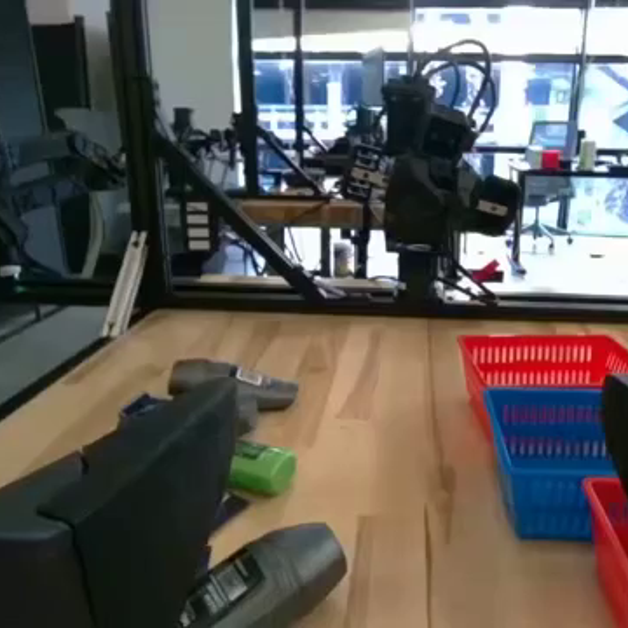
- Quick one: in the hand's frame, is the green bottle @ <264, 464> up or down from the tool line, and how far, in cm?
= 18.2 down
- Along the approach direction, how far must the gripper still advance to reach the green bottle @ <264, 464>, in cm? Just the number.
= 23.9
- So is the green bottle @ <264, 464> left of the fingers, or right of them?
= left
